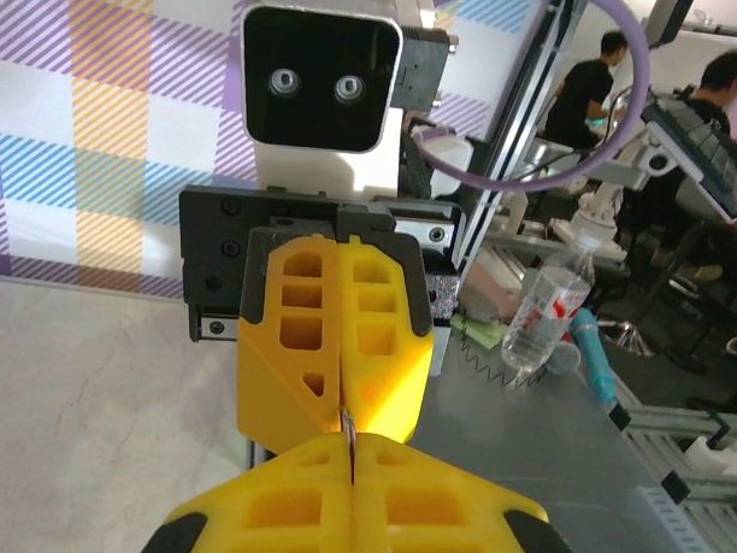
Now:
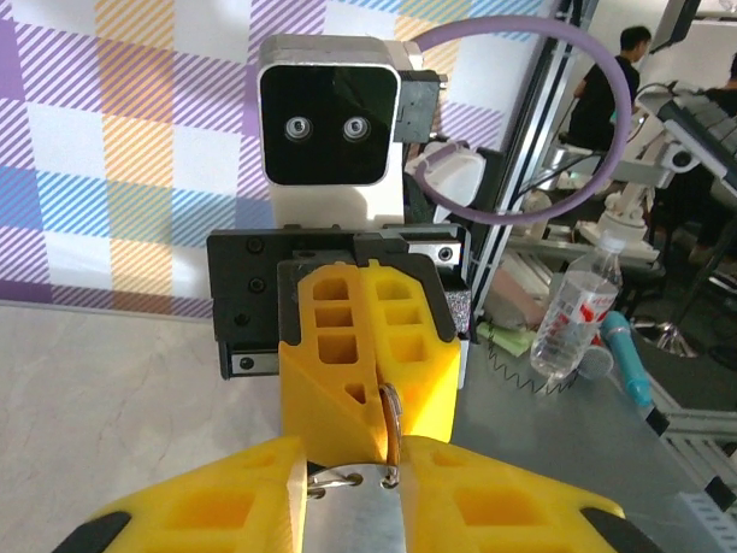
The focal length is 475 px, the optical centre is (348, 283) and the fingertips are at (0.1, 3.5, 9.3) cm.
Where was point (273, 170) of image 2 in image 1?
[256, 127]
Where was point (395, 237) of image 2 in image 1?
[382, 213]
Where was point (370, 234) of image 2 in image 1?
[356, 206]
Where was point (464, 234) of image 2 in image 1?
[459, 214]
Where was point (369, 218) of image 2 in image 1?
[356, 190]
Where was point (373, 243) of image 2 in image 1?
[358, 217]
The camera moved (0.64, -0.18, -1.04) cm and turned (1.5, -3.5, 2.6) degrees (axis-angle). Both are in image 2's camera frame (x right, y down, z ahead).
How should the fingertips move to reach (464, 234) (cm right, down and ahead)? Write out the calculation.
In image 1: (459, 214)
Lens distortion: small
With the camera's turn undone = (459, 214) rotated by (-1.5, 3.5, -2.6) degrees = (487, 220)
Disparity in x = 487 - 464 = 23 px
Pixels from centre = 487 - 348 = 139 px
Depth = (focal length * move right - pixels from centre * move ahead) / disparity = (475 * 0.64 - 139 * (-1.04)) / 23 = (304 - (-144.56)) / 23 = 448.56 / 23 = 19.5 cm
Right of the camera = (x - centre x) * depth / focal length = (464 - 348) * 19.5 / 475 = 4.8 cm
Down from the camera = (y - centre y) * depth / focal length = (234 - 283) * 19.5 / 475 = -2.0 cm
From the fingertips = (right, down, depth) - fingertips = (4.8, -2.0, 19.5) - (0.1, 3.5, 9.3) = (4.7, -5.5, 10.2) cm
If I closed now, would that point be between the fingertips? no
